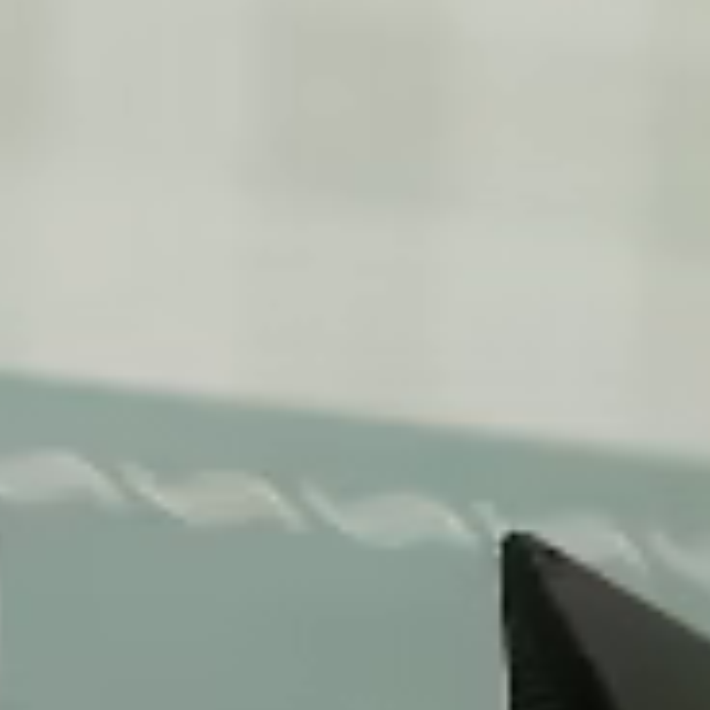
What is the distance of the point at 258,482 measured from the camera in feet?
1.175

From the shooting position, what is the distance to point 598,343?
14.62 inches

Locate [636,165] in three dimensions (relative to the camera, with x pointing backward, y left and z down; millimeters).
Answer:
(-374, -56, -38)

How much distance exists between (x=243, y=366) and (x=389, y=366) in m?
0.029

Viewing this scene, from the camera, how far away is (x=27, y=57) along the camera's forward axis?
1.163 ft

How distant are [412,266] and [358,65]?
41 mm

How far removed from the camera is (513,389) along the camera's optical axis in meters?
0.368

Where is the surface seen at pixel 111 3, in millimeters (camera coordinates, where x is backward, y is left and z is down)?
(-358, 47, -68)

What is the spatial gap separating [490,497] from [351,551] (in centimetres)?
3.0

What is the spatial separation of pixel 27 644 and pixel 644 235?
0.476 feet

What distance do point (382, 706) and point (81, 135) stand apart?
12.5 cm

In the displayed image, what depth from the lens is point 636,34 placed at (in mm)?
375

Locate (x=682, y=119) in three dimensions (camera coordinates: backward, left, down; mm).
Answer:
(-376, -66, -48)

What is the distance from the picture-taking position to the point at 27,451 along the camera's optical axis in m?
0.349

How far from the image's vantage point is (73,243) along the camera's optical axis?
354 millimetres

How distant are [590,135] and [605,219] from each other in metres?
0.017

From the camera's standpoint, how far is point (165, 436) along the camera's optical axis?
13.97 inches

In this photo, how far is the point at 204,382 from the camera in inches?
14.06
